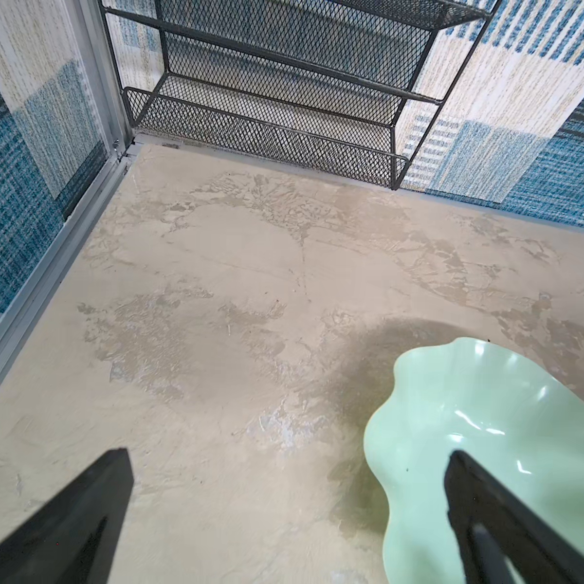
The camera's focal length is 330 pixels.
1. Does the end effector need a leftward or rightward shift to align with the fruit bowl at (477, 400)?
Right
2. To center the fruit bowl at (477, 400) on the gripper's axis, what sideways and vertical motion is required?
Right by 188 millimeters, then down by 151 millimeters
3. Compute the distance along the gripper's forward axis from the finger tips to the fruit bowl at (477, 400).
About 174 millimeters
